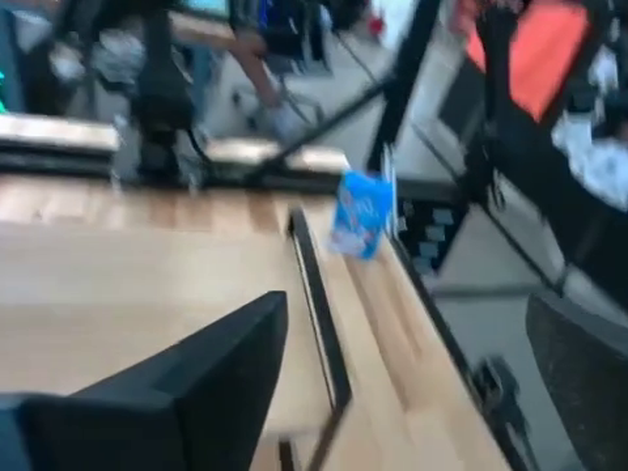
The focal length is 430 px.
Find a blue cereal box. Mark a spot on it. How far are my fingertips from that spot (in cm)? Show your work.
Where the fingertips would meet: pixel (413, 313), depth ≈ 11.0 cm
Blue cereal box: pixel (366, 191), depth ≈ 59.9 cm
Forward = object depth - fingertip depth = 59.9 - 11.0 = 48.9 cm
Right of the fingertips ≈ -2.1 cm
Down from the fingertips ≈ -8.6 cm
Distance = √(forward² + right² + down²) = √(48.9² + (-2.1)² + (-8.6)²) = 49.7 cm
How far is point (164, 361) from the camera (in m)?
0.07
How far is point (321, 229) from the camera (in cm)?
69.8
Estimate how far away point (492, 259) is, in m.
2.49
